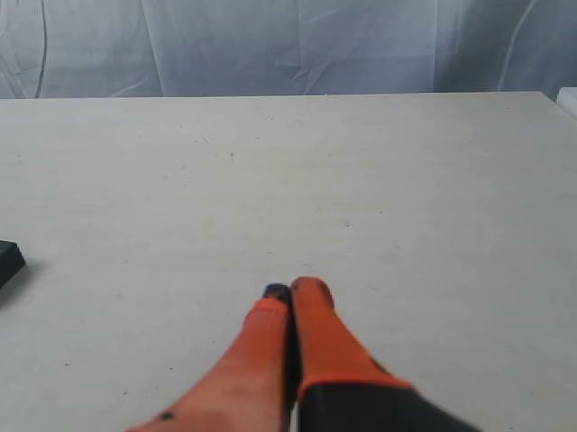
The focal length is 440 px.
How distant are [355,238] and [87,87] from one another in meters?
0.603

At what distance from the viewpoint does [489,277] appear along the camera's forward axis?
376mm

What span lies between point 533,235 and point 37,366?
0.424 m

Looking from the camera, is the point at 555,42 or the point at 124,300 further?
the point at 555,42

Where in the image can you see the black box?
(10,261)

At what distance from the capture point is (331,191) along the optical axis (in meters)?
0.478

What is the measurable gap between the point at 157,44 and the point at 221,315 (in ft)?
1.820

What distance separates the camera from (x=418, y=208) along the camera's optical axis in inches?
17.89

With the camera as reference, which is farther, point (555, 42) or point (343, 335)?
point (555, 42)

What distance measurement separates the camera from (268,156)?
537 mm

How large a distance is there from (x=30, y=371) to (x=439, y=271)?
0.318 m

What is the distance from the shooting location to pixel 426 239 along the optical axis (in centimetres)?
41.5

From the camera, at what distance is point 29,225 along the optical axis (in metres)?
0.424

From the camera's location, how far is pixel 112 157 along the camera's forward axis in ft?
1.736

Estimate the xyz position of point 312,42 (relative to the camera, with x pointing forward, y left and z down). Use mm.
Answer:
(741, -40, -256)

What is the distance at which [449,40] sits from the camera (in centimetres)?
72.7

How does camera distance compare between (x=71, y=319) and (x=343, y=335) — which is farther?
(x=71, y=319)

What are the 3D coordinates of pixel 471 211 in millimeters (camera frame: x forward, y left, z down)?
(450, -184, 16)
